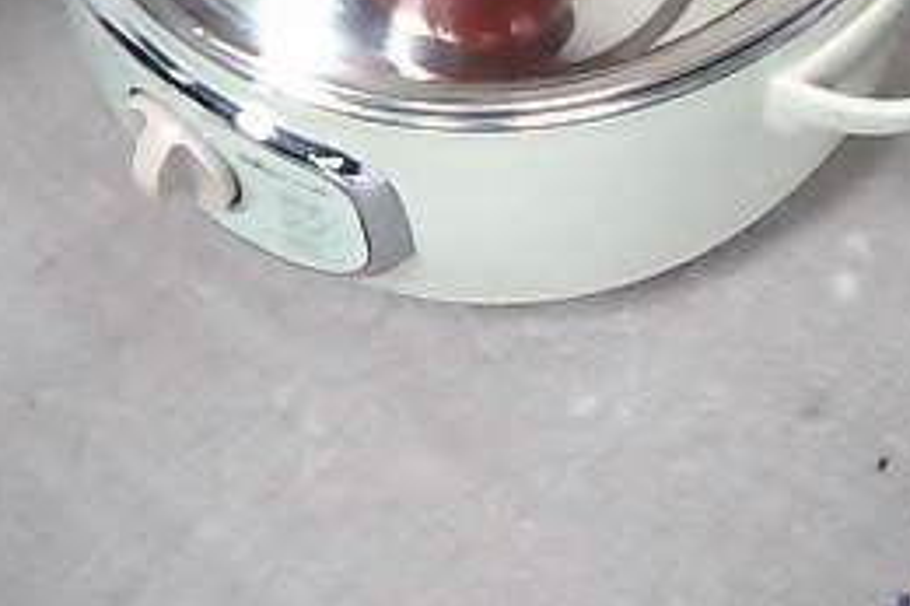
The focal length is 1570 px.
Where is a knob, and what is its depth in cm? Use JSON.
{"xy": [169, 159], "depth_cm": 40.9}
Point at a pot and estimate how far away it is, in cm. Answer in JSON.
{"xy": [551, 127], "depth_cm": 36.1}
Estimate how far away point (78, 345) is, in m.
0.50
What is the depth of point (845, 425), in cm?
46.4
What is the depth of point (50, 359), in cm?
49.8
